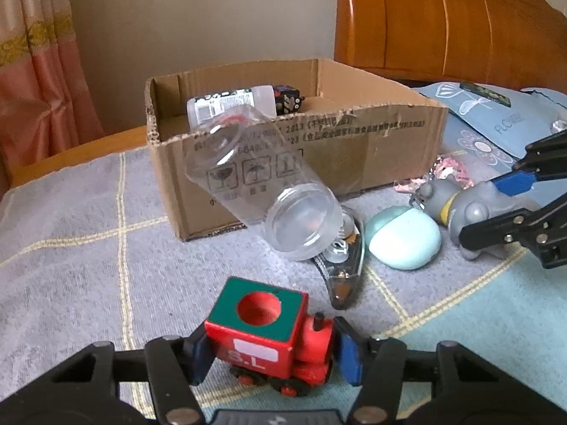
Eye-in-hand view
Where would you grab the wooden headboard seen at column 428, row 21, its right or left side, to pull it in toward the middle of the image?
left
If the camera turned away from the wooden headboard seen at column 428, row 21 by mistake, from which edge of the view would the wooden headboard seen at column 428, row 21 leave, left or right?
right
